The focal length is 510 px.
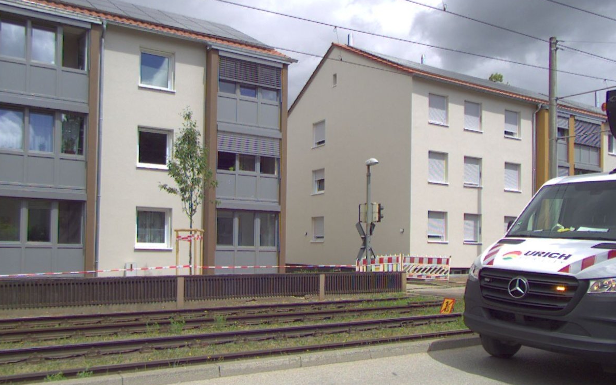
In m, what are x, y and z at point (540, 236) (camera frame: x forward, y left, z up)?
(6.02, -2.59, -0.48)

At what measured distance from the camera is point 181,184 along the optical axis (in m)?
14.4

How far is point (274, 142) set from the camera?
19.2 meters

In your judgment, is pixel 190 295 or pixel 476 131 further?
pixel 476 131

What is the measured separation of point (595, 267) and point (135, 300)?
29.2 feet

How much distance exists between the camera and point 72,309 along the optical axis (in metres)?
10.2

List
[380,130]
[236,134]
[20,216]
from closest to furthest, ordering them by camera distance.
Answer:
[20,216] < [236,134] < [380,130]

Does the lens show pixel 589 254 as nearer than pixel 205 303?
Yes

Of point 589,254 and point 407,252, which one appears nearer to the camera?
point 589,254

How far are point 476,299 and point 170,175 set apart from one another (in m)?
13.3

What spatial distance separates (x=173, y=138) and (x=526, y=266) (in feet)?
37.5

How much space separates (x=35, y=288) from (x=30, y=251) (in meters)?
5.26

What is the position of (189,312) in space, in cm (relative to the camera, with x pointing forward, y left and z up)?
(1032, 249, -240)

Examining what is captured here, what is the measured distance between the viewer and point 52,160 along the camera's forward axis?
48.7 ft

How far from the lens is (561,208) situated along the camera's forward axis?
7.48 metres

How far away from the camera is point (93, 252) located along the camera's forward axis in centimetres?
1556

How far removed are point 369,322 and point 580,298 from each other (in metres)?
4.76

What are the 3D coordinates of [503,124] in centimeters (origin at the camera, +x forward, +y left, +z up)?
(2779, -990, 332)

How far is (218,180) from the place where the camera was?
58.8 feet

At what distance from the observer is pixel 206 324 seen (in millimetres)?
8796

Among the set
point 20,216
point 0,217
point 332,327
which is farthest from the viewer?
point 0,217

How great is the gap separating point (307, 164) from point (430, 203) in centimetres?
853

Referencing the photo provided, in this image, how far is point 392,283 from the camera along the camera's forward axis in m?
15.3
